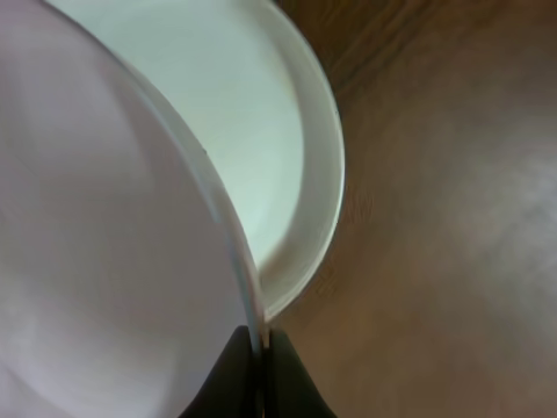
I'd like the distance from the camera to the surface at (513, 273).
19.8cm
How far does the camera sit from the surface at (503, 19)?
16.6cm
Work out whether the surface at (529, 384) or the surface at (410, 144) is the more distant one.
the surface at (529, 384)
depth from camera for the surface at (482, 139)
18.0cm
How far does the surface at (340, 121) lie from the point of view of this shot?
18.2cm
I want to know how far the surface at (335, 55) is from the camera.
17.4cm
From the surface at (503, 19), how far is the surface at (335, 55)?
7.2cm
